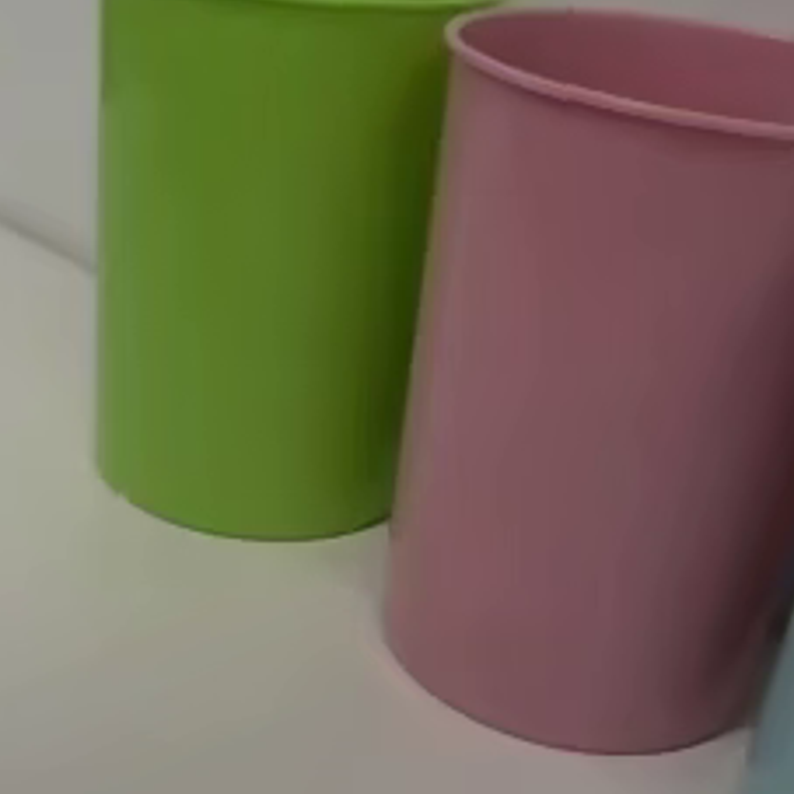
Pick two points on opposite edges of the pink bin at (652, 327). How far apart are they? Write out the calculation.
True size ≈ 26.5 cm
Opposite edges: (620, 749), (710, 27)
Size in pixels = √((710 − 620)² + (749 − 27)²) = 728 px
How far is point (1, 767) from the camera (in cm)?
45.4
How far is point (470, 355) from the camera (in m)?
0.45
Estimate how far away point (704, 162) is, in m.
0.37
